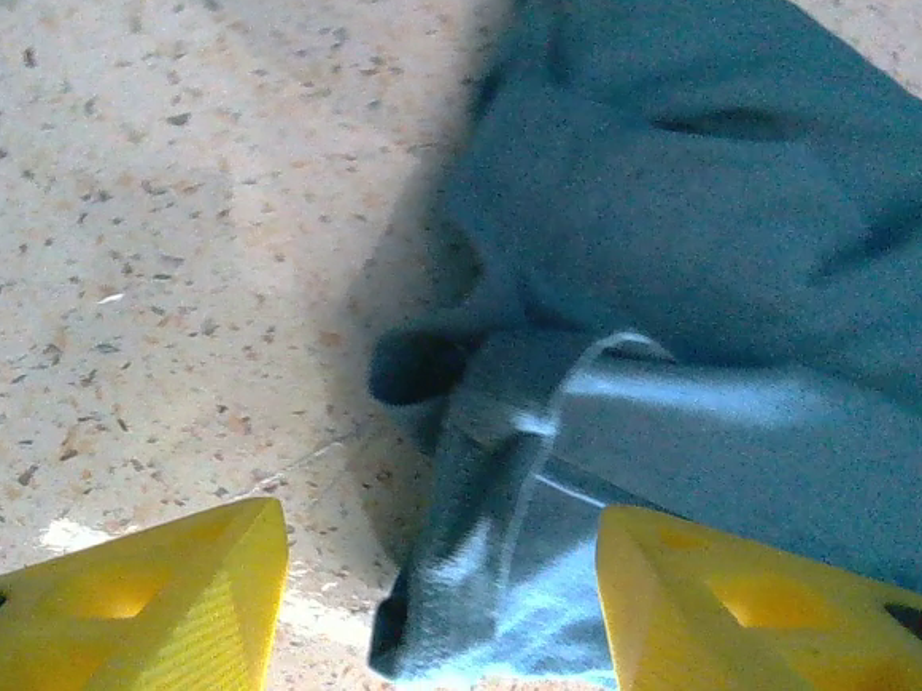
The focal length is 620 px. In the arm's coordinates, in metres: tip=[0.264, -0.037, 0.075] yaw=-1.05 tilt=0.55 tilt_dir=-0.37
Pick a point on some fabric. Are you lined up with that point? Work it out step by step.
Fabric: pixel (695, 191)
Where the gripper would land: (327, 413)
Offset right in the picture ≈ 0.089 m
Offset up in the picture ≈ 0.054 m
Picture right, in the arm's axes = (cos(yaw), sin(yaw)) = (cos(-1.05), sin(-1.05)) = (0.498, -0.867)
Picture up, in the arm's axes = (-sin(yaw), cos(yaw)) = (0.867, 0.498)
Move = offset right × picture right + offset up × picture up = 0.089 × (0.498, -0.867) + 0.054 × (0.867, 0.498) = (0.091, -0.050) m
Target = tip + move = (0.264, -0.037) + (0.091, -0.050) = (0.355, -0.087) m
Length of the move = √(0.091² + (-0.050)²) = 0.104 m
Lined up (within 0.02 m)? 0.104 ≥ 0.02, so no
